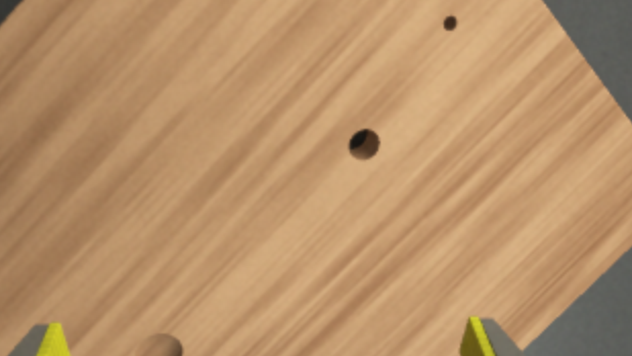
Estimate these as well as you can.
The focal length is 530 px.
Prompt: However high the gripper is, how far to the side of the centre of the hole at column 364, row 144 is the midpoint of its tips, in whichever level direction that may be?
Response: 4.7 cm

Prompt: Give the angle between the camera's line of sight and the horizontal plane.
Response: 63°

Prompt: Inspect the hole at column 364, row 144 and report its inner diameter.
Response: 0.9 cm

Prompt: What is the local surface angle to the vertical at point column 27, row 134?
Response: 90°

